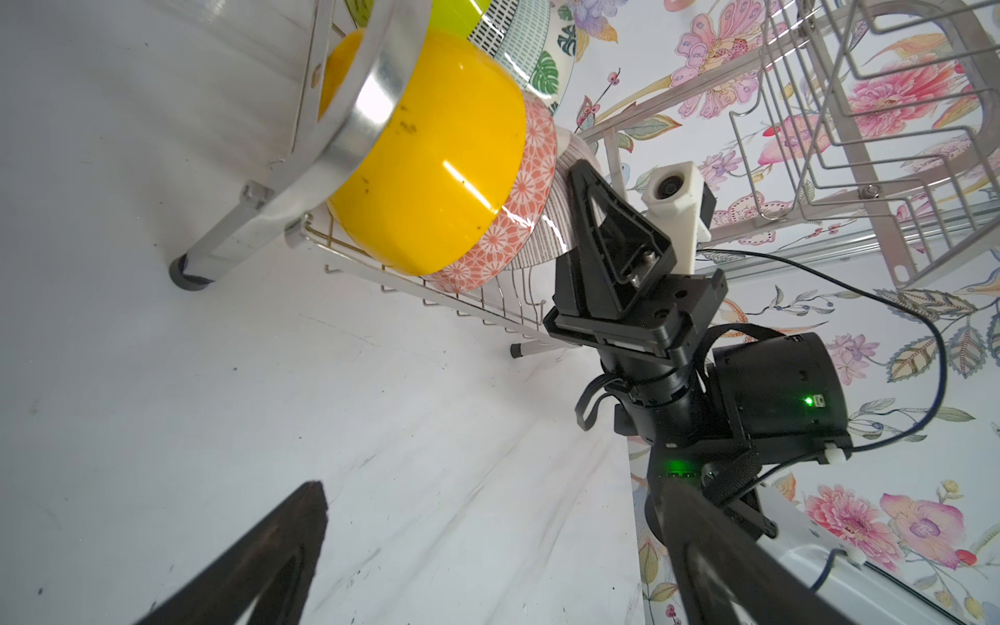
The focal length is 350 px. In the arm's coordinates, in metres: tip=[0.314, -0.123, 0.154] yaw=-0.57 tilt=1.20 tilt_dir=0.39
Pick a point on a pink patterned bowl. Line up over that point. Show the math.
Pink patterned bowl: pixel (513, 216)
Going straight down, the gripper lands at: (237, 492)
Error right in the picture ~ 0.030 m
Error up in the picture ~ 0.109 m
Picture right, in the arm's axes = (cos(yaw), sin(yaw)) = (cos(-0.57), sin(-0.57)) = (0.842, -0.540)
Picture up, in the arm's axes = (-sin(yaw), cos(yaw)) = (0.540, 0.842)
Move = error right * picture right + error up * picture up = 0.030 * (0.842, -0.540) + 0.109 * (0.540, 0.842) = (0.084, 0.076) m
New position = tip + move = (0.314, -0.123) + (0.084, 0.076) = (0.398, -0.047) m
Distance to move = sqrt(0.084**2 + 0.076**2) = 0.113 m
Lined up before the move (within 0.02 m)? 0.113 >= 0.02, so no
